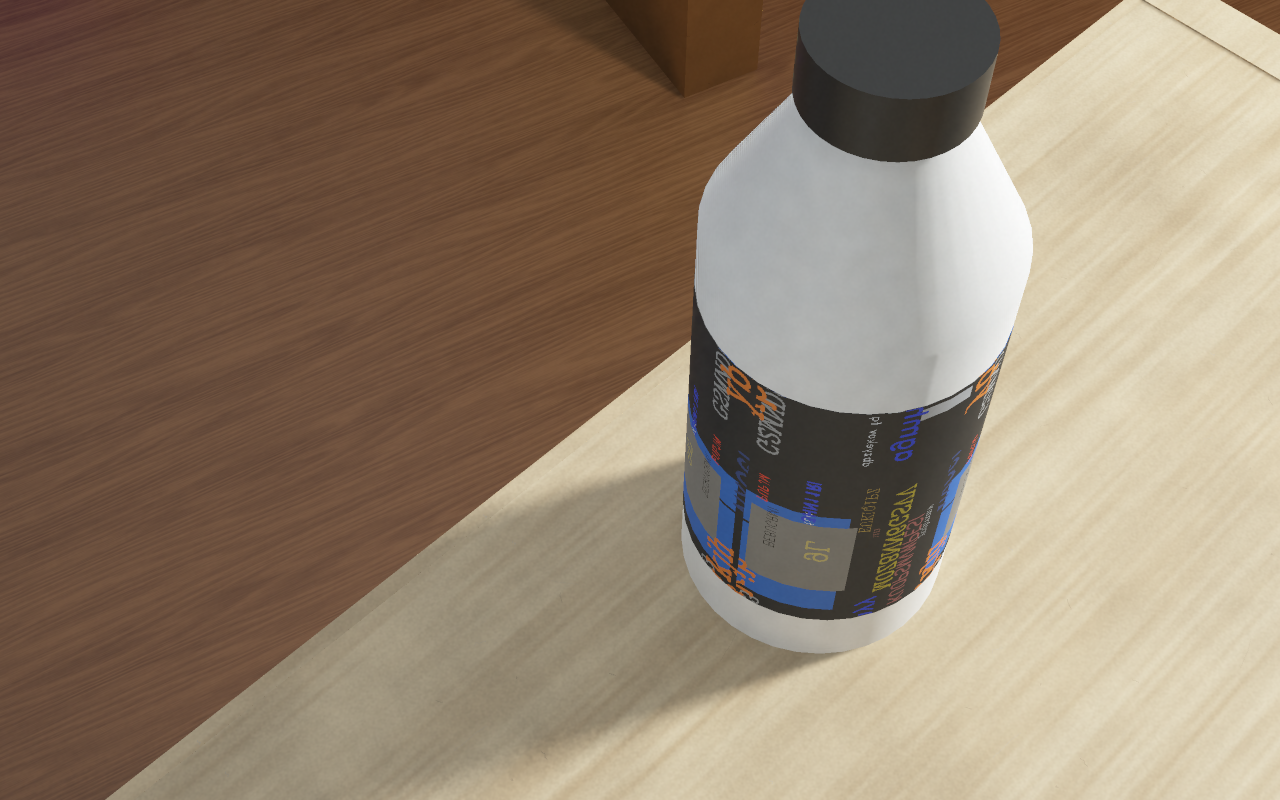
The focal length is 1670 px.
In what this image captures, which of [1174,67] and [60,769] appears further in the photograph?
[60,769]

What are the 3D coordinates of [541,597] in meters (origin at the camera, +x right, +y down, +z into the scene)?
(-0.021, 0.043, 0.360)

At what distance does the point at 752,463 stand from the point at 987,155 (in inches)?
2.84

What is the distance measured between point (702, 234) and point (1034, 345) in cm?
14.5

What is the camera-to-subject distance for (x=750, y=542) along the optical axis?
1.067 ft

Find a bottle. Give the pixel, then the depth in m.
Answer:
(849,326), 0.267 m

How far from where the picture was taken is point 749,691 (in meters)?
0.347

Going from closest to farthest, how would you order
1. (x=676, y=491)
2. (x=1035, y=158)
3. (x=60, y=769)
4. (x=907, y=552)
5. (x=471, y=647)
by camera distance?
(x=907, y=552), (x=471, y=647), (x=676, y=491), (x=1035, y=158), (x=60, y=769)

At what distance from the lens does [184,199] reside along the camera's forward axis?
6.851 feet

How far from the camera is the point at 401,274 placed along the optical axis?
2020 millimetres

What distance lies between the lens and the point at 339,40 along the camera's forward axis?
2.258 meters

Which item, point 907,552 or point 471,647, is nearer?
point 907,552

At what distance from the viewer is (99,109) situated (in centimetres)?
217.9

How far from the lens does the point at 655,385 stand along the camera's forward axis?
0.393 m

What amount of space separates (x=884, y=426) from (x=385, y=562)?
1.544 m

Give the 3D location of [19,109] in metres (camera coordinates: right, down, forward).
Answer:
(-0.810, -0.379, 2.178)

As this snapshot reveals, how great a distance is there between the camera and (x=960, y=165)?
259 mm

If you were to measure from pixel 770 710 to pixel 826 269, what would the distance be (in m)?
0.117
